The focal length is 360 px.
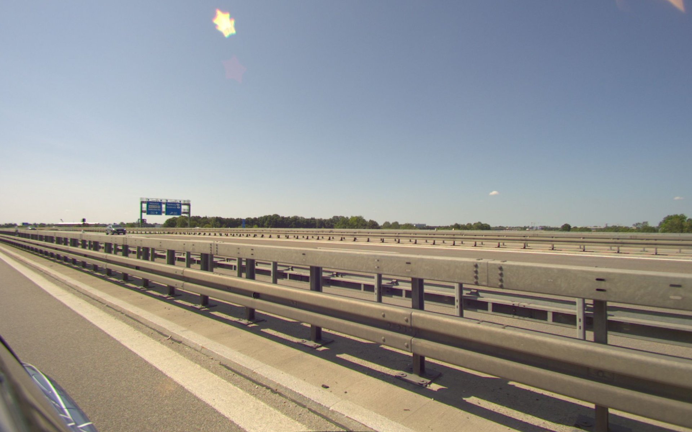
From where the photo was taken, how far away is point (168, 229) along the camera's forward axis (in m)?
56.0

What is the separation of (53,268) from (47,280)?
2490mm

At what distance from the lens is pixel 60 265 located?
12.3m

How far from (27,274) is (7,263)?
16.7 feet

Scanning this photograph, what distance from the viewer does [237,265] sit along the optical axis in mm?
8351

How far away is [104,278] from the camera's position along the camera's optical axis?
9114 millimetres

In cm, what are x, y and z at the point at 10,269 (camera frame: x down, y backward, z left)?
(176, -1187, 1090)

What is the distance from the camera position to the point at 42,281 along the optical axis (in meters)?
9.19

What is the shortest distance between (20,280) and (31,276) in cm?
77

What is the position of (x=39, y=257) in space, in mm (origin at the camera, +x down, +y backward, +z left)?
(1774, -15328, 12815)

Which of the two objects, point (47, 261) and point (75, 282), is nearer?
point (75, 282)

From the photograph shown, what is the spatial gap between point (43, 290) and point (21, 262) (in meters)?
8.69

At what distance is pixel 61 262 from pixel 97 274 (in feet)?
14.6

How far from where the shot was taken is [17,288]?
8.34 meters

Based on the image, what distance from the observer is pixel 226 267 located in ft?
30.0

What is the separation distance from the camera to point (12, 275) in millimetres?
10493

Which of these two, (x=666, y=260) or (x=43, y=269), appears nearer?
(x=43, y=269)

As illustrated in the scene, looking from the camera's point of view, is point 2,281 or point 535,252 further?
point 535,252

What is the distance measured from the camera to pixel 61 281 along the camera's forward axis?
353 inches

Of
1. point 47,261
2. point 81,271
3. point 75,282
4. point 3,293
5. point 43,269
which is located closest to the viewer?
point 3,293

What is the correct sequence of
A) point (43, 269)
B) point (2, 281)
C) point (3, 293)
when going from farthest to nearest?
point (43, 269), point (2, 281), point (3, 293)

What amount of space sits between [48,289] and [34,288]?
0.58 meters

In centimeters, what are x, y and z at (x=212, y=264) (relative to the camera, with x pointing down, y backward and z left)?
(123, -911, 325)
